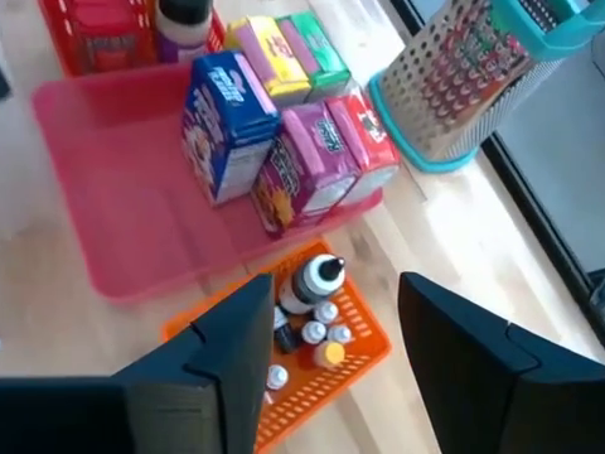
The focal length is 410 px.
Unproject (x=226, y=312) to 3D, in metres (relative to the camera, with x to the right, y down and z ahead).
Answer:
(-0.015, 0.017, 0.082)

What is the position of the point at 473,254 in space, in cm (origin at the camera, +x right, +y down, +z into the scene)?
(19.8, 3.1, 47.2)

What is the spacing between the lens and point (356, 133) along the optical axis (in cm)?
32.1

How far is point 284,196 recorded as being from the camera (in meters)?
0.341

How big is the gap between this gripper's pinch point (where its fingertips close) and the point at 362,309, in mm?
247

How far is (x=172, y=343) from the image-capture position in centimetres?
6.9

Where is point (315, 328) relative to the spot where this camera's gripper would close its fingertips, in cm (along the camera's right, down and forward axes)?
(-0.1, 6.5, 22.7)

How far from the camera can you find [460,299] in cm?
8.8

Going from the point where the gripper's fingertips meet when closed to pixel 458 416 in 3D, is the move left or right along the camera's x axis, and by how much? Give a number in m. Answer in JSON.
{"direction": "right", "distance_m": 0.017}

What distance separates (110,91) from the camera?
0.355 meters

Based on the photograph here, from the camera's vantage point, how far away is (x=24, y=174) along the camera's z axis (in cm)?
35.4

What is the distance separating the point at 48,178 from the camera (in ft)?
1.176

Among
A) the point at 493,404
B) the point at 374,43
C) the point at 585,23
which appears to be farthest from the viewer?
the point at 374,43

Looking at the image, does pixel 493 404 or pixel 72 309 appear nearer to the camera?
pixel 493 404

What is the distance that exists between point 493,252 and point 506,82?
0.199m

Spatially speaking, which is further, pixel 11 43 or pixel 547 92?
pixel 547 92

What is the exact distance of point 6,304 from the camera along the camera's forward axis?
1.034ft

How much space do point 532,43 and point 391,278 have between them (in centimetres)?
24.8

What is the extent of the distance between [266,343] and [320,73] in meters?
0.283

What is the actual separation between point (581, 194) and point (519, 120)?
448 mm

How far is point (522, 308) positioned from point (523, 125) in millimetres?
1779

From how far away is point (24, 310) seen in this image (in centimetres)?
31.7

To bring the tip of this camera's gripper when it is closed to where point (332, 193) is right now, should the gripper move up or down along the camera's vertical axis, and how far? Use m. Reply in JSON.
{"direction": "up", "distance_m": 0.044}

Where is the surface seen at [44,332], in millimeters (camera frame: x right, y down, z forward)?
(-198, 81, 316)

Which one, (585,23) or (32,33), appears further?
(32,33)

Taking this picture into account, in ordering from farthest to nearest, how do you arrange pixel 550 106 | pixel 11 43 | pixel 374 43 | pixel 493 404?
pixel 550 106, pixel 374 43, pixel 11 43, pixel 493 404

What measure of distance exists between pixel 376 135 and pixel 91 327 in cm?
27.3
